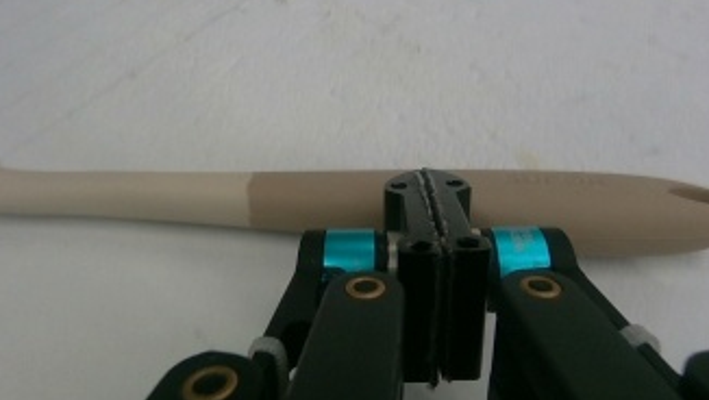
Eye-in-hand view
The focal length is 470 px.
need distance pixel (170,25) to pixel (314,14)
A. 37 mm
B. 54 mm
B.
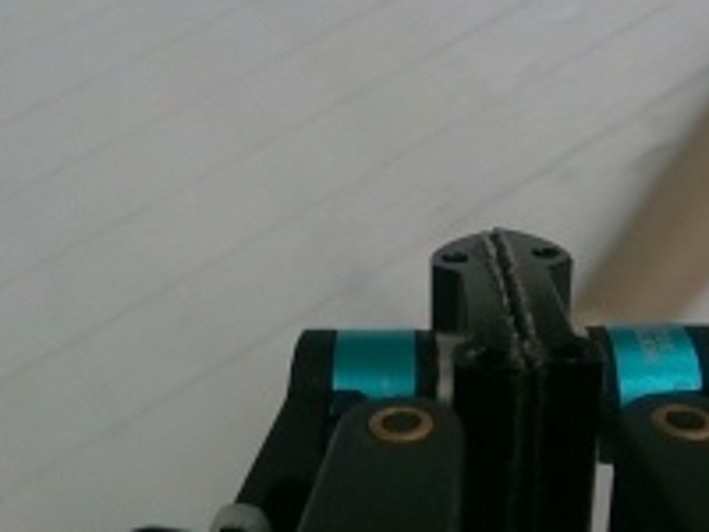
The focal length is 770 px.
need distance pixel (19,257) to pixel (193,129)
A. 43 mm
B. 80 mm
A.
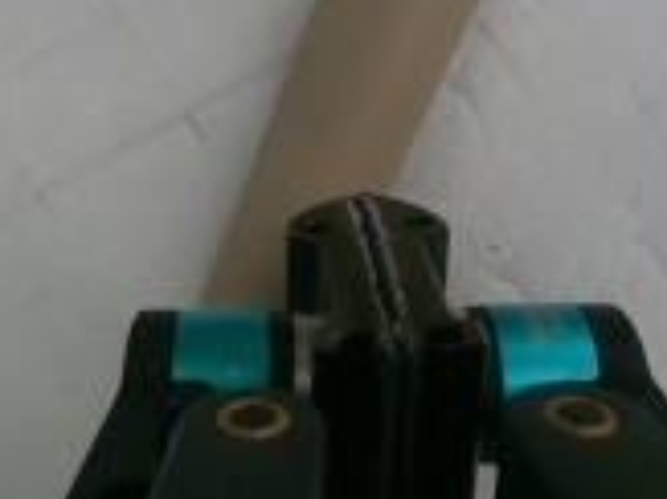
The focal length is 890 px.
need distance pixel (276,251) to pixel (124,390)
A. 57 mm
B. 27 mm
B.
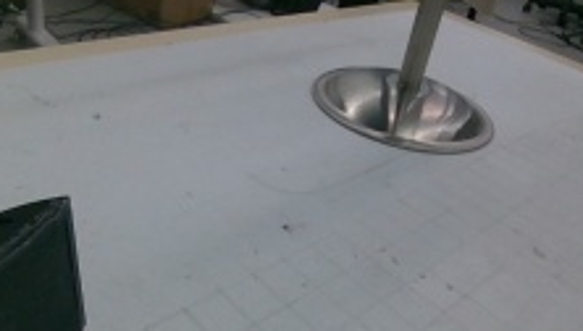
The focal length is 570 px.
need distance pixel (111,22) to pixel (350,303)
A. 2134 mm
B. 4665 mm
A.
